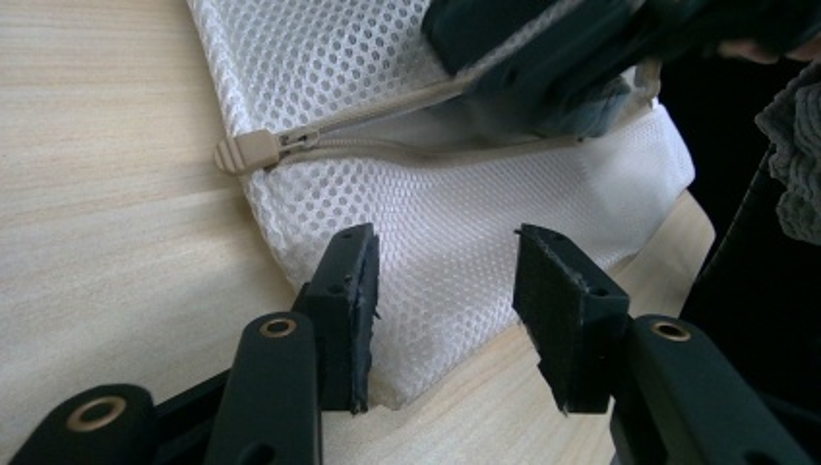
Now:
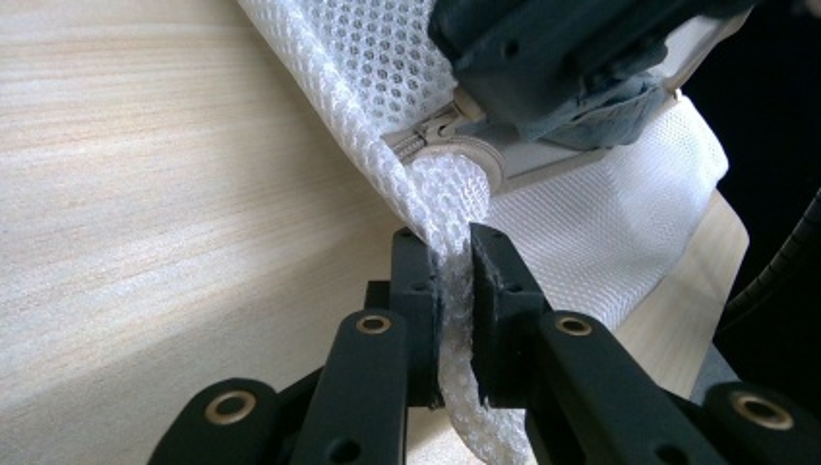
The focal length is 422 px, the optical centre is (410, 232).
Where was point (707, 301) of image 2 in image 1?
[678, 277]
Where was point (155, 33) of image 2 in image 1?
out of view
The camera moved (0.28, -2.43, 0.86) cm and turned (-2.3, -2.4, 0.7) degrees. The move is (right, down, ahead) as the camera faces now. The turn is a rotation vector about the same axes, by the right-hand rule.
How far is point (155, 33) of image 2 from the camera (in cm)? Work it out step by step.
In image 1: out of view, so can't triangulate
Depth by eye ~ 13.6 cm
